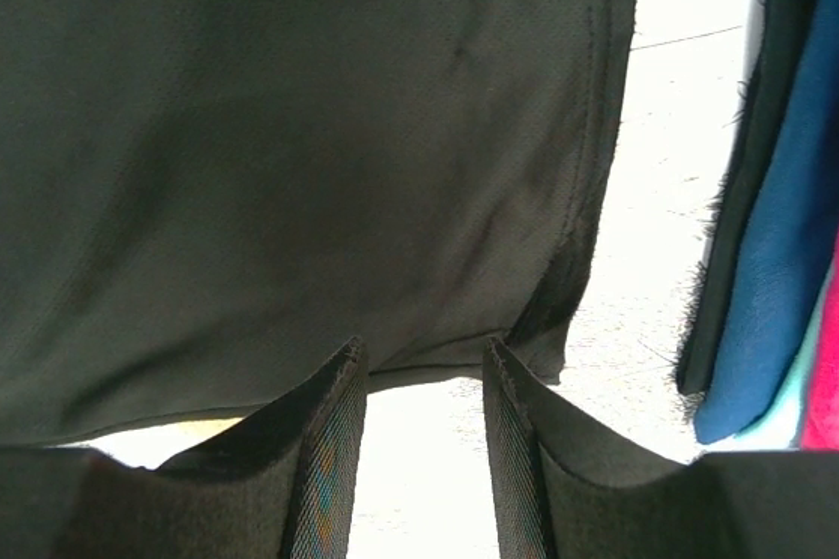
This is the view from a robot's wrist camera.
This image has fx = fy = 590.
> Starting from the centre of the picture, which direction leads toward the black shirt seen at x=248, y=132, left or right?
left
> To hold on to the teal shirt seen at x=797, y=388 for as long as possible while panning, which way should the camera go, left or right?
right
